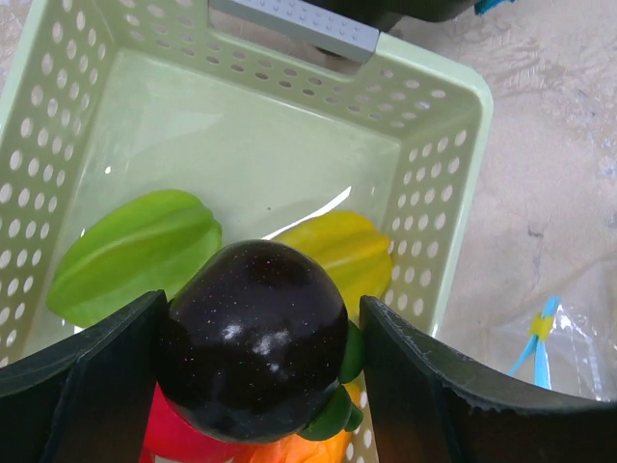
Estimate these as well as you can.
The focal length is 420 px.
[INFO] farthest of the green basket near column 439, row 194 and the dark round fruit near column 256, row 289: green basket
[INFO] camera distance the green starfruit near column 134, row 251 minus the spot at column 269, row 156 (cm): -7.0
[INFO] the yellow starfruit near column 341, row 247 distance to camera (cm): 21.8
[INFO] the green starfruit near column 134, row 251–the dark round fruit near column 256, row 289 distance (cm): 11.0
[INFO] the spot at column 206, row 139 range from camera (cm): 25.6
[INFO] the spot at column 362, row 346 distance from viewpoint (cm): 12.1
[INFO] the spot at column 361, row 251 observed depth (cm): 21.7
